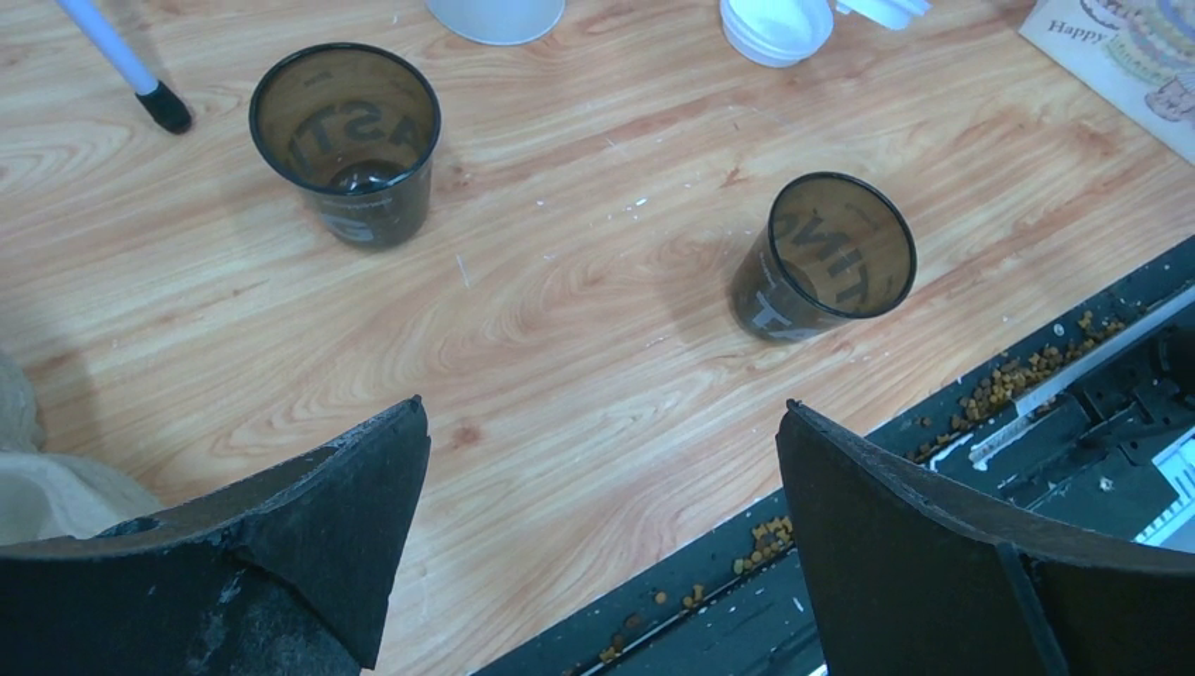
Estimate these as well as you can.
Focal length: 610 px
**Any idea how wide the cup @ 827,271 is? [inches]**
3.4 inches

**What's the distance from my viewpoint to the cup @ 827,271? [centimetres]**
40.6 centimetres

